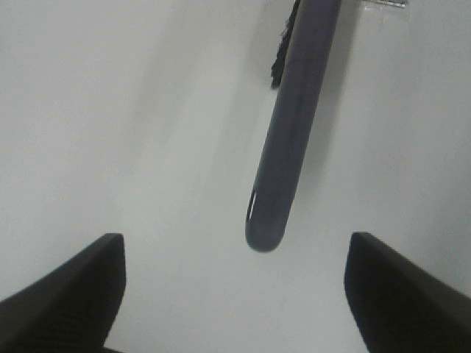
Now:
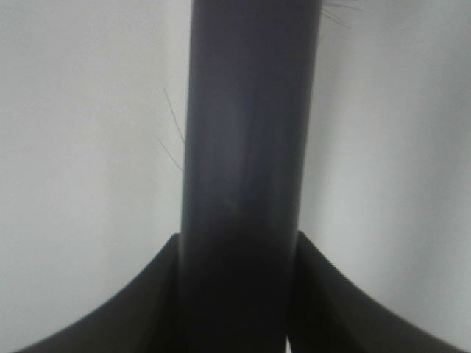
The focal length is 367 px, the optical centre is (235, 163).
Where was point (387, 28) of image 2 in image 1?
[382, 120]
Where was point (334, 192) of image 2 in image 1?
[342, 219]
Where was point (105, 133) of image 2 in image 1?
[203, 150]
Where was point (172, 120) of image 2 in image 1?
[245, 150]
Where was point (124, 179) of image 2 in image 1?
[206, 182]
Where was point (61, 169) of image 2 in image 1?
[169, 168]
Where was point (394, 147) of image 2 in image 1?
[385, 194]
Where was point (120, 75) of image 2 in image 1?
[221, 118]
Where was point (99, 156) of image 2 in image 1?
[195, 164]
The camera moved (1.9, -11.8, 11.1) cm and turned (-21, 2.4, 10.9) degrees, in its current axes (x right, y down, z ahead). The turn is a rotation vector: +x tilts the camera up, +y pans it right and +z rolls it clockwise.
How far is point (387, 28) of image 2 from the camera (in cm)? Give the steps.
In image 1: (382, 120)
Lens distortion: small
With the camera's turn undone = (382, 120) rotated by (21, -2.4, -10.9) degrees = (357, -57)
Shift in y = -57 − 28 = -85 px
Pixels from centre = -57 − 163 = -220 px
Depth = (focal length × move down − pixels from centre × move ahead) ÷ shift = (367 × (-11.8) − (-220) × 11.1) ÷ (-85) = (-4330.6 − (-2442)) ÷ (-85) = -1888.6 ÷ (-85) = 22.2 cm
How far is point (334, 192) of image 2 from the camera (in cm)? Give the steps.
In image 1: (342, 219)
Lens distortion: small
With the camera's turn undone = (342, 219) rotated by (21, -2.4, -10.9) degrees = (323, 63)
Shift in y = 63 − 192 = -129 px
Pixels from centre = 63 − 163 = -100 px
Depth = (focal length × move down − pixels from centre × move ahead) ÷ shift = (367 × (-11.8) − (-100) × 11.1) ÷ (-129) = (-4330.6 − (-1110)) ÷ (-129) = -3220.6 ÷ (-129) = 25.0 cm
